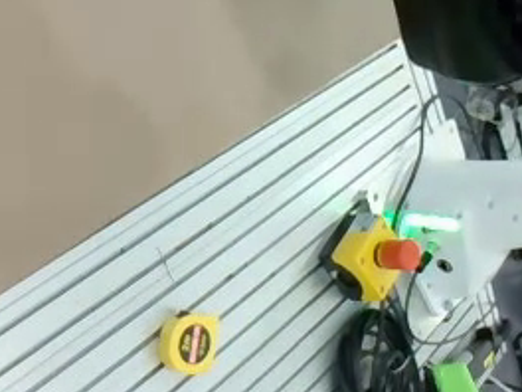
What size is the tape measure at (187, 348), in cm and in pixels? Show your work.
Actual span ≈ 6.0 cm
Edges: (187, 313), (187, 375)
Span in the image = 375 - 313 = 62 px
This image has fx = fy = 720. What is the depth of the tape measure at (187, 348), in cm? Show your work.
Distance from the camera = focal length × actual span / span in the image = 720 × 6.0 / 62 = 69.7 cm
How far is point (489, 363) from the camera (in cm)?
106.0
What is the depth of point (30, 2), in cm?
45.2
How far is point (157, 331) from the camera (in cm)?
68.9
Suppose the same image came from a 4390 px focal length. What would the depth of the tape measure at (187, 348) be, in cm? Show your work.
Distance from the camera = focal length × actual span / span in the image = 4390 × 6.0 / 62 = 424.8 cm
